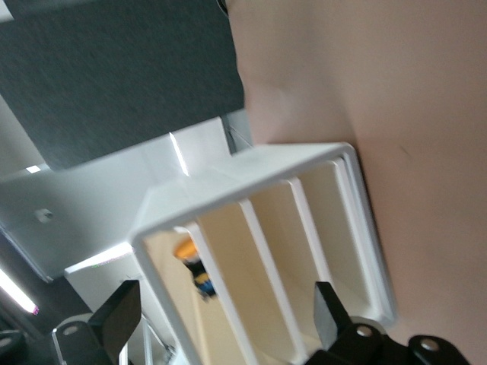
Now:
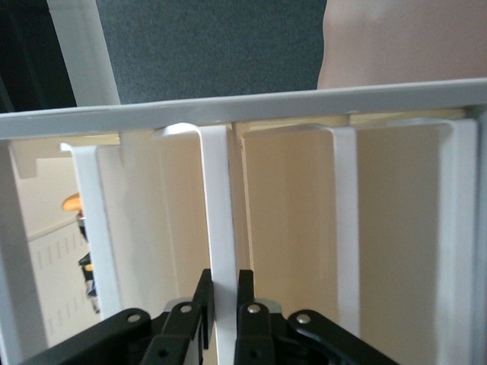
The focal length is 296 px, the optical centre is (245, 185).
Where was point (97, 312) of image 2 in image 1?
[207, 301]
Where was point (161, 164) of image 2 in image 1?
[217, 220]
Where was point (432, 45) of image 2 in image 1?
[316, 113]
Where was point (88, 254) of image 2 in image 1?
[192, 275]
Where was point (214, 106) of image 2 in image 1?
[241, 190]
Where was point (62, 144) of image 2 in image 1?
[176, 227]
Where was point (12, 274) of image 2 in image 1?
[165, 296]
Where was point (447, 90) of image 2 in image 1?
[328, 153]
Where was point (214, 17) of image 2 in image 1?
[107, 36]
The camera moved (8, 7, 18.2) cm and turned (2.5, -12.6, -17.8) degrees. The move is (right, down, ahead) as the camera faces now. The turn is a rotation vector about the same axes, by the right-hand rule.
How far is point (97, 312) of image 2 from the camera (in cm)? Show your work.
Same point in image 1: (207, 301)
Lens distortion: small
Without the rotation = (207, 301) rotated by (-2.5, 12.6, 17.8) degrees = (236, 307)
Shift in x = 236 - 97 = 139 px
Pixels from centre = 236 - 245 = -9 px
Depth = (focal length · move right - pixels from centre · move ahead) / shift = (296 · 8 - (-9) · 18.2) / 139 = (2368 - (-163.8)) / 139 = 2531.8 / 139 = 18.2 cm
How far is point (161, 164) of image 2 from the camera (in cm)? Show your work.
Same point in image 1: (217, 220)
Lens distortion: small
Without the rotation = (217, 220) rotated by (-2.5, 12.6, 17.8) degrees = (270, 233)
Shift in x = 270 - 161 = 109 px
Pixels from centre = 270 - 245 = 25 px
Depth = (focal length · move right - pixels from centre · move ahead) / shift = (296 · 8 - 25 · 18.2) / 109 = (2368 - 455) / 109 = 1913 / 109 = 17.6 cm
